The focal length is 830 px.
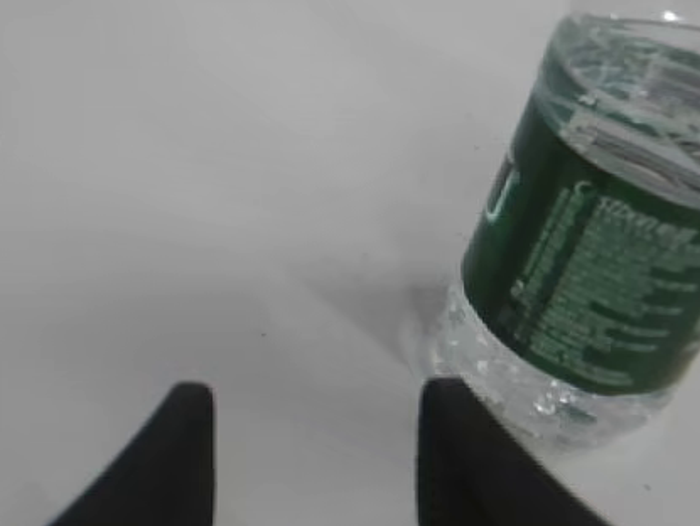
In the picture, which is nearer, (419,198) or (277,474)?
(277,474)

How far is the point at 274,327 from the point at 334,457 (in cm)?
4.1

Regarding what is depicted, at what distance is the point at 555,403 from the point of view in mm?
194

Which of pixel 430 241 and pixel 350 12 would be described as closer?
pixel 430 241

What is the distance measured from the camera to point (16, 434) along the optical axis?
18.1 cm

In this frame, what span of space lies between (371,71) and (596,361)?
196 mm

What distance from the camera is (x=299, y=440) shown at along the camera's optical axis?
195mm

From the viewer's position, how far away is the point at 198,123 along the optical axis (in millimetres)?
288

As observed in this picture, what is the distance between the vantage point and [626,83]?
15.7cm

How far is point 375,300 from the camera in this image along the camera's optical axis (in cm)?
23.7

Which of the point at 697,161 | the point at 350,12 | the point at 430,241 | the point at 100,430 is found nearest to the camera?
the point at 697,161

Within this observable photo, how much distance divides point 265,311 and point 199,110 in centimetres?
10.3

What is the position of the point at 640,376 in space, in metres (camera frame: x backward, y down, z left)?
(-0.186, 0.024, -0.062)

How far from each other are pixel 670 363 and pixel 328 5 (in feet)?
0.842

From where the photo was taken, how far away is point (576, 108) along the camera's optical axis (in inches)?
6.44

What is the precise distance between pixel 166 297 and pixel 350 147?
0.338ft

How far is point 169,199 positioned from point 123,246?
0.026m

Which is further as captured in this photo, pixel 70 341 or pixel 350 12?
pixel 350 12

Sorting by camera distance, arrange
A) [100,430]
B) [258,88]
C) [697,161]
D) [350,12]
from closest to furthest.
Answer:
[697,161]
[100,430]
[258,88]
[350,12]

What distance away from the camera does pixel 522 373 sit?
0.193 meters

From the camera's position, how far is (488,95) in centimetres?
35.4

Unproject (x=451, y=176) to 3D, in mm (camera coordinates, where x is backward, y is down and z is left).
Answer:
(-297, -31, -36)

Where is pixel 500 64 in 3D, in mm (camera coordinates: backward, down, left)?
(-377, -90, -68)
